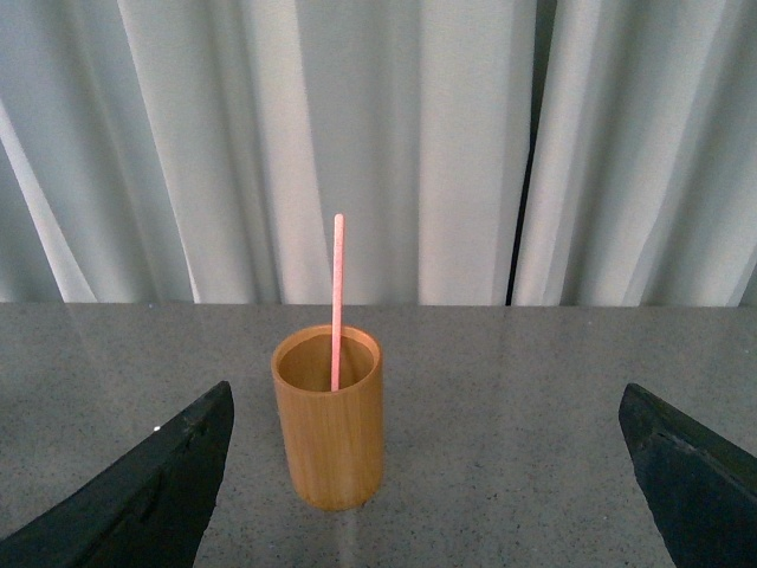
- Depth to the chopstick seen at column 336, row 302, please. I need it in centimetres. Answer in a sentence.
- The distance from the camera to the chopstick seen at column 336, row 302 is 37.0 centimetres.
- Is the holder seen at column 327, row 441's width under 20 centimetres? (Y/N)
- Y
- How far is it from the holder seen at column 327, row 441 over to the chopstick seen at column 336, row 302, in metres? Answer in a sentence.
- distance from the holder seen at column 327, row 441 to the chopstick seen at column 336, row 302 is roughly 0.105 metres
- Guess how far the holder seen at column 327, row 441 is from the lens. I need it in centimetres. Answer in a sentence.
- Measured from the camera, the holder seen at column 327, row 441 is 33.4 centimetres away.
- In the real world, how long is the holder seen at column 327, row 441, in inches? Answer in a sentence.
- In the real world, the longest dimension of the holder seen at column 327, row 441 is about 5.8 inches.
